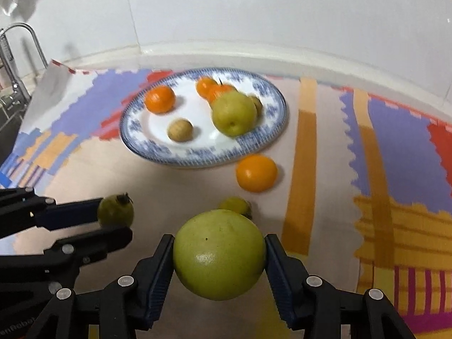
(1) Does the orange at [256, 172] lie closer to the camera than the green apple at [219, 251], or farther from it?
Solution: Farther
(2) Would you say the orange at [256, 172] is wider than 76 millimetres?
Solution: No
(3) Does the orange at [256, 172] need to move down or up in the image so that it reaches the green apple?
Solution: Down
